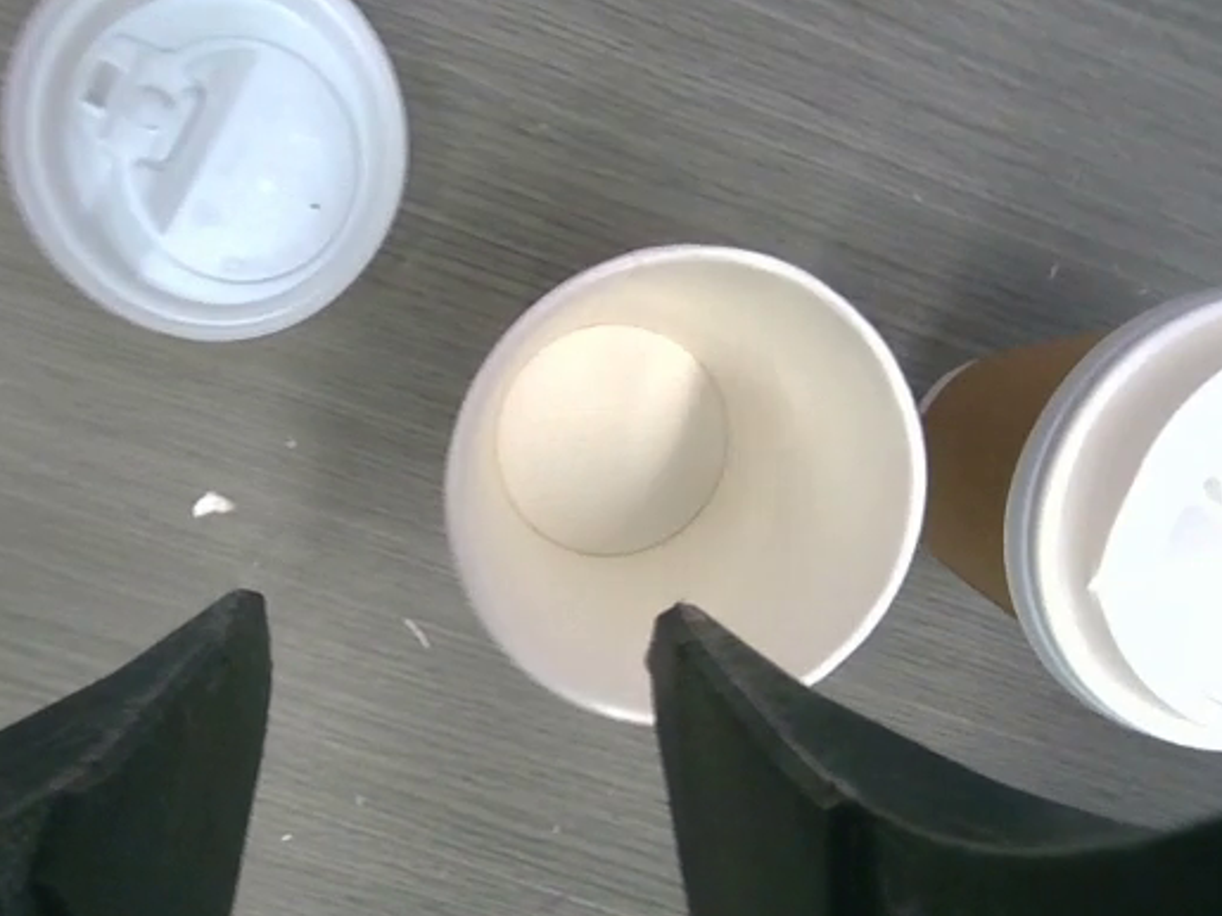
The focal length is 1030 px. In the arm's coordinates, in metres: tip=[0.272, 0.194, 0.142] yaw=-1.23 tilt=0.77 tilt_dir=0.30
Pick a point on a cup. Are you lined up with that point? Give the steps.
Cup: pixel (682, 444)
Going straight down, the gripper lands at: (454, 577)
Offset right in the picture: about 0.062 m
Offset up in the picture: about 0.019 m
Picture right, in the arm's axes = (cos(yaw), sin(yaw)) = (cos(-1.23), sin(-1.23)) = (0.334, -0.942)
Picture up, in the arm's axes = (-sin(yaw), cos(yaw)) = (0.942, 0.334)
Move = offset right * picture right + offset up * picture up = 0.062 * (0.334, -0.942) + 0.019 * (0.942, 0.334) = (0.039, -0.052) m
New position = tip + move = (0.272, 0.194) + (0.039, -0.052) = (0.311, 0.142) m
Length of the move = sqrt(0.039^2 + (-0.052)^2) = 0.065 m
Lined up (within 0.02 m)? 0.065 >= 0.02, so no
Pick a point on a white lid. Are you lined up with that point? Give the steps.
White lid: pixel (200, 93)
Going straight down, the gripper lands at: (454, 577)
Offset right in the picture: about -0.060 m
Offset up in the picture: about 0.106 m
Picture right, in the arm's axes = (cos(yaw), sin(yaw)) = (cos(-1.23), sin(-1.23)) = (0.334, -0.942)
Picture up, in the arm's axes = (-sin(yaw), cos(yaw)) = (0.942, 0.334)
Move = offset right * picture right + offset up * picture up = -0.060 * (0.334, -0.942) + 0.106 * (0.942, 0.334) = (0.080, 0.092) m
New position = tip + move = (0.272, 0.194) + (0.080, 0.092) = (0.352, 0.286) m
Length of the move = sqrt(0.080^2 + 0.092^2) = 0.122 m
Lined up (within 0.02 m)? 0.122 >= 0.02, so no
